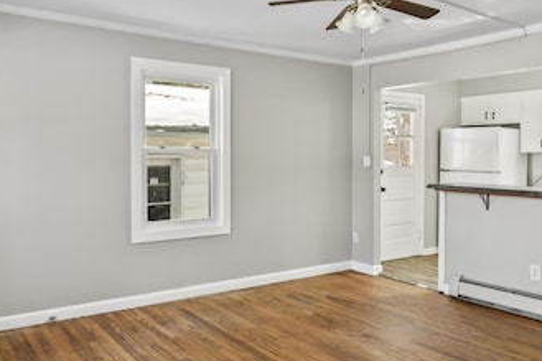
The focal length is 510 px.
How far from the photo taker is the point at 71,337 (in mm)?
3715

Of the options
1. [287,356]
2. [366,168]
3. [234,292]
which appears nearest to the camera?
[287,356]

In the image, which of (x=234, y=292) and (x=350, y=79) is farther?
(x=350, y=79)

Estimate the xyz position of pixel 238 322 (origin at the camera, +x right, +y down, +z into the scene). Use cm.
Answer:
(-28, 114, 420)

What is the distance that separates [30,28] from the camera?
3.79 metres

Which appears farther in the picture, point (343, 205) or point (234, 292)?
point (343, 205)

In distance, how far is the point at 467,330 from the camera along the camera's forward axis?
4199 millimetres

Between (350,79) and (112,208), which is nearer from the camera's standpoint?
(112,208)

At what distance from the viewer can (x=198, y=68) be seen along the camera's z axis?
475cm

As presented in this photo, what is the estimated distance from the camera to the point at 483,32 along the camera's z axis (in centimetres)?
467

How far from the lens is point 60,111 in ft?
13.0

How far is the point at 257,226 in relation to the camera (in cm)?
534

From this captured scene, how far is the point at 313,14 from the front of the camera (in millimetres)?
4003

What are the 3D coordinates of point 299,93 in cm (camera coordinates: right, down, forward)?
(29, -96, 558)

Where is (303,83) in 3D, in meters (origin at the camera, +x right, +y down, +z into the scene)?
(0.35, -1.08, 5.62)

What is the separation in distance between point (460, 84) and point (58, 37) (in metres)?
5.50

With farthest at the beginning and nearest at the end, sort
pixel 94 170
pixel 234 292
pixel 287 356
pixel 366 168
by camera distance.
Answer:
pixel 366 168
pixel 234 292
pixel 94 170
pixel 287 356

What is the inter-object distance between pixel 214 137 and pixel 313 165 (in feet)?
4.29

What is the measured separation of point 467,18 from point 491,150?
108 inches

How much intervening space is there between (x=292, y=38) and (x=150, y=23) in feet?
4.54

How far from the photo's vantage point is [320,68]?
227 inches

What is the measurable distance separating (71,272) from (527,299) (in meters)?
3.87

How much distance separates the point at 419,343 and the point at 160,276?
2238 millimetres
